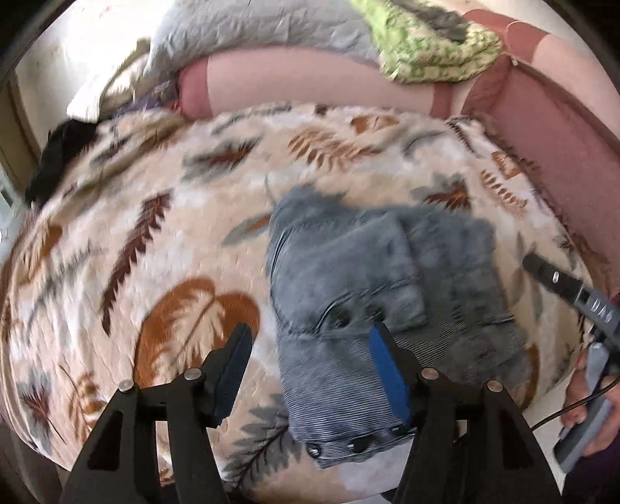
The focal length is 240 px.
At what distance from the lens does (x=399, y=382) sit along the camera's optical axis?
0.239 feet

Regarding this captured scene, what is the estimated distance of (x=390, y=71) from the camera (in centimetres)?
41.1

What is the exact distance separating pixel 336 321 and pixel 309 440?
92mm

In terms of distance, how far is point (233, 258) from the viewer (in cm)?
24.8

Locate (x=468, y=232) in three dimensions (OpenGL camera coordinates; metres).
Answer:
(0.174, 0.037, -0.216)

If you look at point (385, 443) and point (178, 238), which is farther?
point (178, 238)

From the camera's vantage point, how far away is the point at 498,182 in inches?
14.77

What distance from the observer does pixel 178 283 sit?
0.226 meters

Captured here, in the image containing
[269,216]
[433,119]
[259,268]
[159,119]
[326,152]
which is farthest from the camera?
[433,119]

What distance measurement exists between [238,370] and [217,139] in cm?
44.7

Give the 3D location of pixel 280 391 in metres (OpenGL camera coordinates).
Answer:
(-0.024, -0.103, -0.175)

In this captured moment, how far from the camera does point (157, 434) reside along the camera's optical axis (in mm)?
137

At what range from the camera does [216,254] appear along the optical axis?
249 millimetres

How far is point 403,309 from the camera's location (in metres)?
0.164

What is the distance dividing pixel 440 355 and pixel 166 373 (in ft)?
0.746

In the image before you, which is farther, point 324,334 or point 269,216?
point 269,216

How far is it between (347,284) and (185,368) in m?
0.157

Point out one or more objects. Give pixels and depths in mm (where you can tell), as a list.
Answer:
- dark garment [57,155]
- green patterned cloth [434,50]
- folded pants [364,310]: 171 mm
- grey quilted cover [264,30]
- leaf-patterned blanket [163,232]: 262 mm
